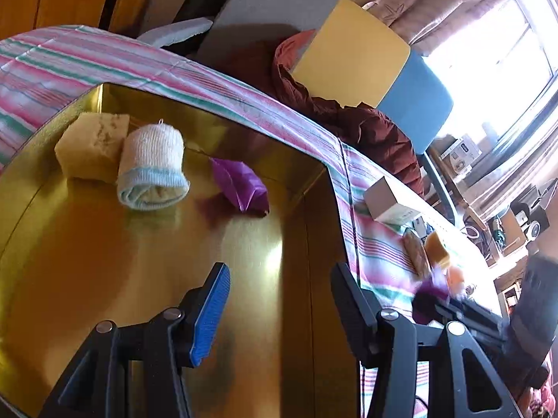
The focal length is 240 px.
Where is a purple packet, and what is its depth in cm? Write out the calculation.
Location: (241, 185)
Edges: (225, 198), (254, 172)
Span in the image = sqrt((254 - 225)**2 + (198 - 172)**2) = 39 px
Actual span ~ 3.4 cm
Depth = focal length * actual span / span in the image = 240 * 3.4 / 39 = 20.9 cm
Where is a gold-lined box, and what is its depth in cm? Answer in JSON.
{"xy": [90, 263], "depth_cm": 12.9}
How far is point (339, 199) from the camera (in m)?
0.324
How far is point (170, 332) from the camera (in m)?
0.065
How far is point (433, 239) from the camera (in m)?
0.345
